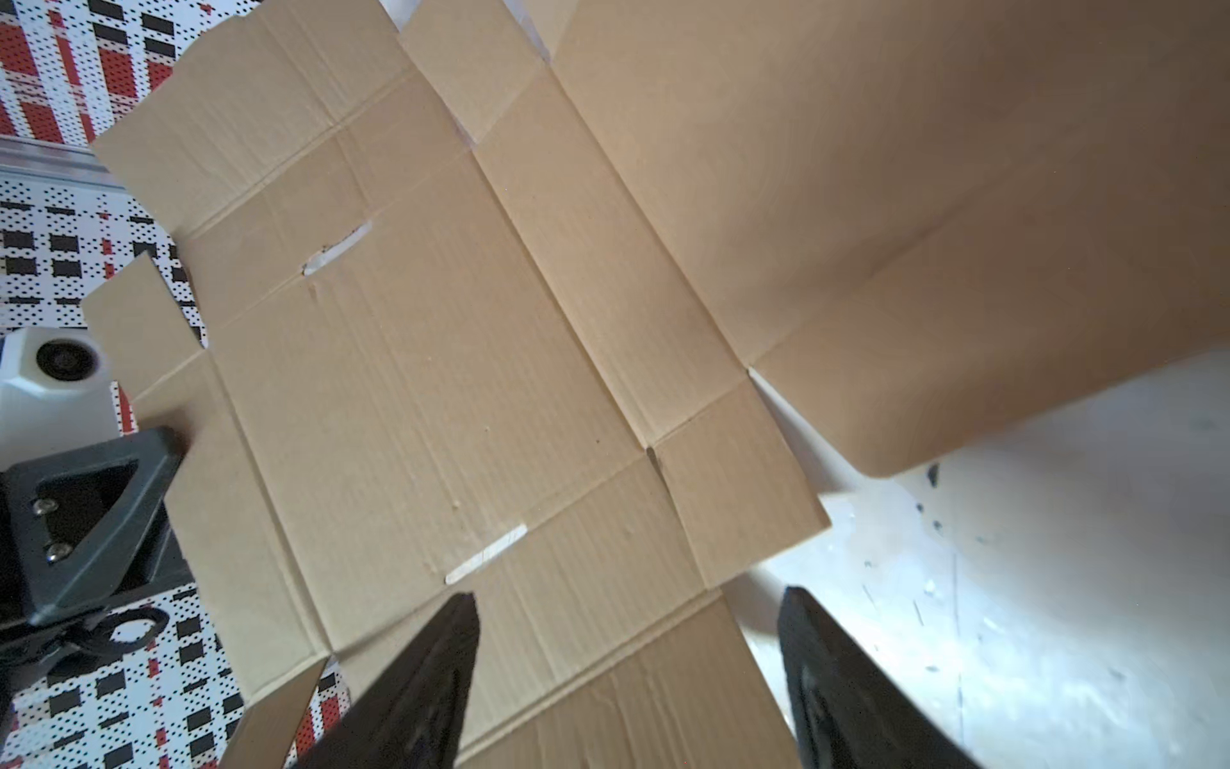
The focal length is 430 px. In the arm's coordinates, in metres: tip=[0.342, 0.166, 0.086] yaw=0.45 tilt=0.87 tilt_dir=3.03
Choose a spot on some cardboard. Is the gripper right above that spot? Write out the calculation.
Cardboard: pixel (890, 201)
Where the gripper would land: (769, 526)
Error right in the image ~ 0.034 m
Error up in the image ~ 0.093 m
Image right, in the arm's axes = (cos(yaw), sin(yaw)) = (cos(0.45), sin(0.45)) = (0.900, 0.435)
Image up, in the arm's axes = (-sin(yaw), cos(yaw)) = (-0.435, 0.900)
Move = error right * image right + error up * image up = 0.034 * (0.900, 0.435) + 0.093 * (-0.435, 0.900) = (-0.010, 0.098) m
Goal = tip + move = (0.342, 0.166) + (-0.010, 0.098) = (0.332, 0.264) m
Length of the move = sqrt((-0.010)**2 + 0.098**2) = 0.099 m
Lined up (within 0.02 m)? 0.099 >= 0.02, so no
